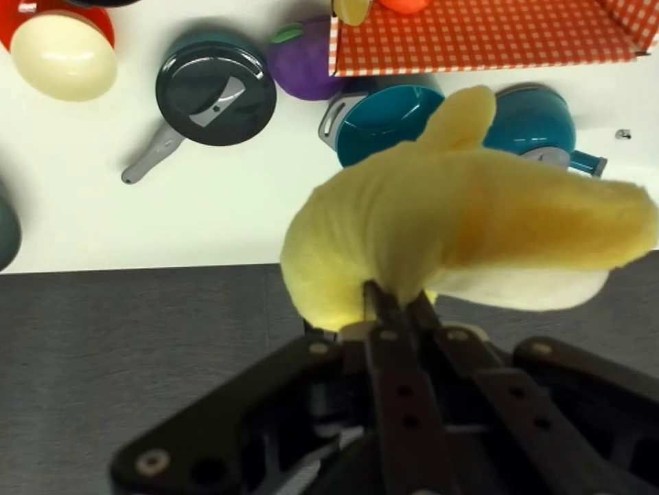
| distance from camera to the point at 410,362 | 4 inches |
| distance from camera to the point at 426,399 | 4 inches |
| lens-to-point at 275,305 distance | 47 inches |
